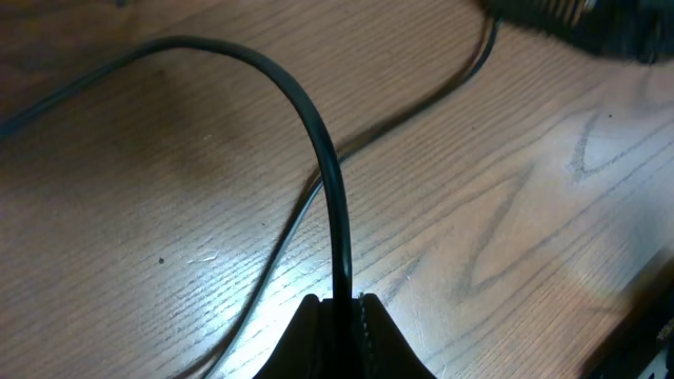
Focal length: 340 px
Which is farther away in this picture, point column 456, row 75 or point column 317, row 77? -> point column 456, row 75
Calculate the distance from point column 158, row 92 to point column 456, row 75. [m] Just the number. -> 0.175
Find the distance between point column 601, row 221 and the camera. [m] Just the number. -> 0.295
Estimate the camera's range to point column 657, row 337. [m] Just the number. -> 0.306
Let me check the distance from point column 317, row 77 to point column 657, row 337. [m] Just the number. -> 0.376
